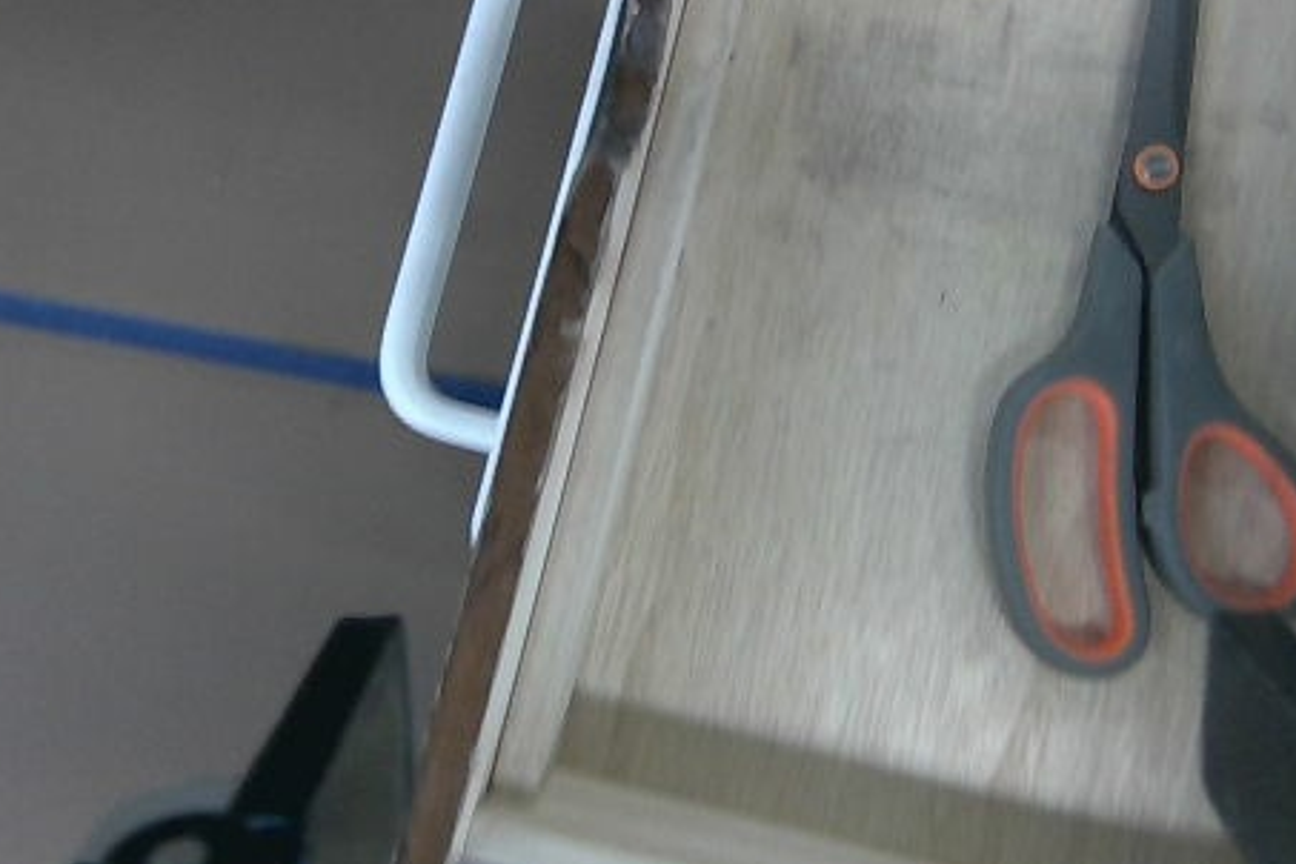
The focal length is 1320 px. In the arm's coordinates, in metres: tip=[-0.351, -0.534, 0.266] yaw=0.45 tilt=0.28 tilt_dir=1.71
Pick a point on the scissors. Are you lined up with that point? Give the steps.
Scissors: at (1134, 387)
Going straight down, the gripper lands at: (697, 621)
Offset right in the image ≈ 0.103 m
Offset up in the image ≈ 0.051 m
Image right, in the arm's axes = (cos(yaw), sin(yaw)) = (cos(0.45), sin(0.45)) = (0.900, 0.435)
Image up, in the arm's axes = (-sin(yaw), cos(yaw)) = (-0.435, 0.900)
Move = offset right × image right + offset up × image up = 0.103 × (0.900, 0.435) + 0.051 × (-0.435, 0.900) = (0.071, 0.091) m
Goal = tip + move = (-0.351, -0.534) + (0.071, 0.091) = (-0.280, -0.443) m
Length of the move = √(0.071² + 0.091²) = 0.115 m
Lined up (within 0.02 m)? 0.115 ≥ 0.02, so no
